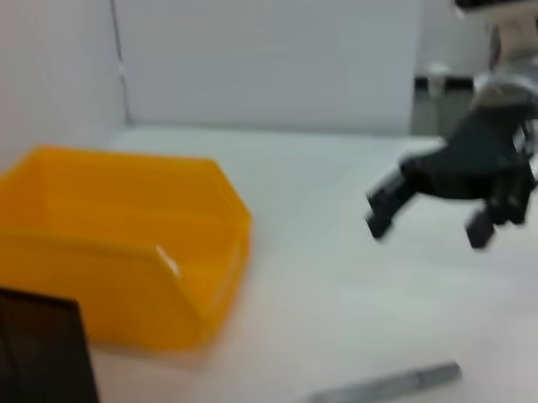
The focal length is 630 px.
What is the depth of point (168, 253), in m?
0.616
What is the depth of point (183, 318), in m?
0.481
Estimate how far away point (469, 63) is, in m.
2.639
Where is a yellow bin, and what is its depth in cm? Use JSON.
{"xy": [44, 214], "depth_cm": 63.1}
